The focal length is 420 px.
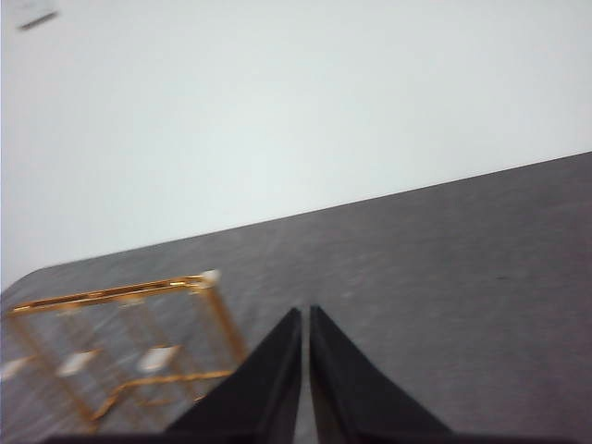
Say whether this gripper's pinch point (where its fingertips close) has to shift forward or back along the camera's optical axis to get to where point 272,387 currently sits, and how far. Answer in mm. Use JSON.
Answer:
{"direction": "back", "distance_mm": 43}

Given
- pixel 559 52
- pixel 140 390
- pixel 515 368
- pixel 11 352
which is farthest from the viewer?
pixel 11 352

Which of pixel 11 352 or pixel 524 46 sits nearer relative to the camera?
pixel 524 46

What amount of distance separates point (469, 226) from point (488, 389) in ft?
0.926

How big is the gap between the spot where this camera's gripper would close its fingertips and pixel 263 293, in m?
0.505

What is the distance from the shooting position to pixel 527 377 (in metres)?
0.368

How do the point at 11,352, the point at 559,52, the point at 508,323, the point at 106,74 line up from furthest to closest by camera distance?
1. the point at 106,74
2. the point at 11,352
3. the point at 559,52
4. the point at 508,323

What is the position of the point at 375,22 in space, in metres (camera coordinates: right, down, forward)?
(0.113, -0.314, 0.663)

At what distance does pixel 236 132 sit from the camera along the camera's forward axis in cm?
78.3

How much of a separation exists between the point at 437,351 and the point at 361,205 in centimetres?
38.6

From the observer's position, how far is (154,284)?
0.361 meters

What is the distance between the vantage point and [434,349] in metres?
0.429

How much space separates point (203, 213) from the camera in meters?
0.875

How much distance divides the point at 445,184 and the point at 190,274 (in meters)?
0.483

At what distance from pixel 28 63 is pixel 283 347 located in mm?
926

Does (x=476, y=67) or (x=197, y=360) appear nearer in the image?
(x=197, y=360)

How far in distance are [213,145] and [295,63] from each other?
8.73 inches

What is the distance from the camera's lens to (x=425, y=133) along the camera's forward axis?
2.372 feet

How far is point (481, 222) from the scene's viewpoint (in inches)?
23.71

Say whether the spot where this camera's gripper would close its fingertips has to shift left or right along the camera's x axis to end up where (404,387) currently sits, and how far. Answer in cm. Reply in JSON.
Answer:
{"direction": "right", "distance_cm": 9.6}

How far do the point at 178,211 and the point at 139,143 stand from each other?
6.12 inches

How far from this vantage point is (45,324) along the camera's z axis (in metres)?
0.755

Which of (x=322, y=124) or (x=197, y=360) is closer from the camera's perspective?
(x=197, y=360)

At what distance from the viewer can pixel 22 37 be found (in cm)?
77.0

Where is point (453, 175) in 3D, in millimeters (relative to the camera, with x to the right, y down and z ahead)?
(268, -81, 746)

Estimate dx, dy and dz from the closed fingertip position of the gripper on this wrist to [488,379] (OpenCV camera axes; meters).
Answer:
(0.167, 0.114, 0.256)

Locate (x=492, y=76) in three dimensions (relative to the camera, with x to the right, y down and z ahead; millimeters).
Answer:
(300, -229, 665)
